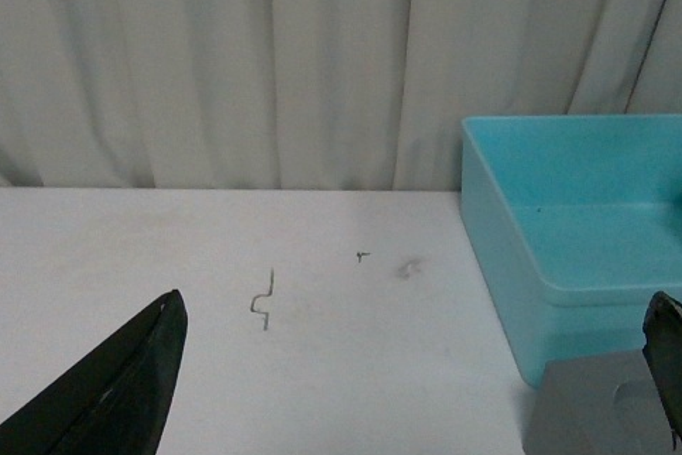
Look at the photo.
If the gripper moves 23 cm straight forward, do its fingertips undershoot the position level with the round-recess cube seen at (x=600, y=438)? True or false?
False.
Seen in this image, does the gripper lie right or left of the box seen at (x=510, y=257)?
Left.
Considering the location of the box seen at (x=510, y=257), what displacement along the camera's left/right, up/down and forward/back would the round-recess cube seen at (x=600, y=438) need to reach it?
0.7 cm left / 6.9 cm up / 13.3 cm forward.
